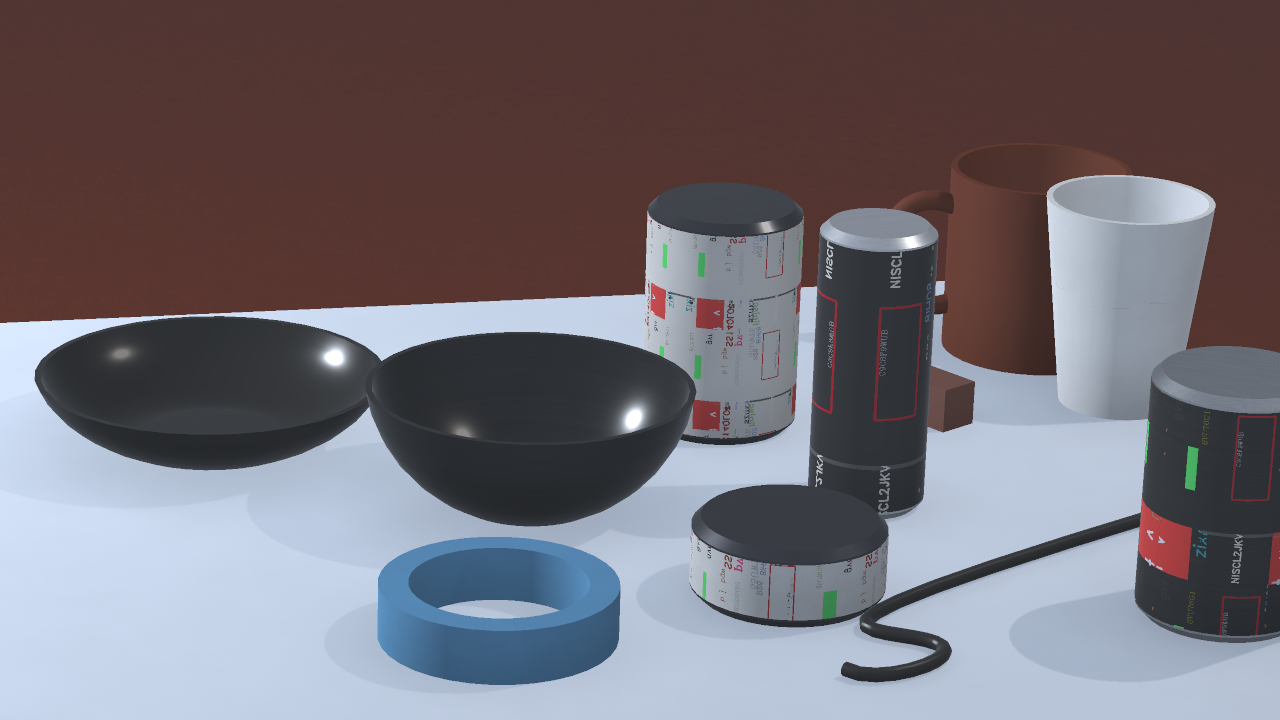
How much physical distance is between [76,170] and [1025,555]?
333.0 cm

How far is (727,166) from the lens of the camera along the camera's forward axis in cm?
505.2

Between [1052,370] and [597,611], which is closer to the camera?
[597,611]

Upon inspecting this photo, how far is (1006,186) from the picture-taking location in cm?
205.0

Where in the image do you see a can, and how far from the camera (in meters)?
(727, 304), 1.859 meters

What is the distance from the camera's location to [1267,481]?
165.4 cm

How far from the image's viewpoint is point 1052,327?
1985 millimetres

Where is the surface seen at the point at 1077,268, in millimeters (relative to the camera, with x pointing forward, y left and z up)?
(1912, -210, 44)

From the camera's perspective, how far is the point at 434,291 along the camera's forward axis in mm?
4549

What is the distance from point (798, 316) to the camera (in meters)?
1.892

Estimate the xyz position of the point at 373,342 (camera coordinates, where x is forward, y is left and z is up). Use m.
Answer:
(2.011, 0.135, 0.009)

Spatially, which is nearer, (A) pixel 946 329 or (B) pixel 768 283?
(B) pixel 768 283

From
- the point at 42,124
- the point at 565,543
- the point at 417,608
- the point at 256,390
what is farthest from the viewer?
the point at 42,124

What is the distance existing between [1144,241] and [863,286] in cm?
19.5

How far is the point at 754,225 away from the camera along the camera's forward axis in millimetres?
1852

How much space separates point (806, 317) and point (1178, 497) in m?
0.431

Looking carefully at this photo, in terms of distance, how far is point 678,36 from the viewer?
5.650 meters

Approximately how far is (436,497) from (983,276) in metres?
0.349
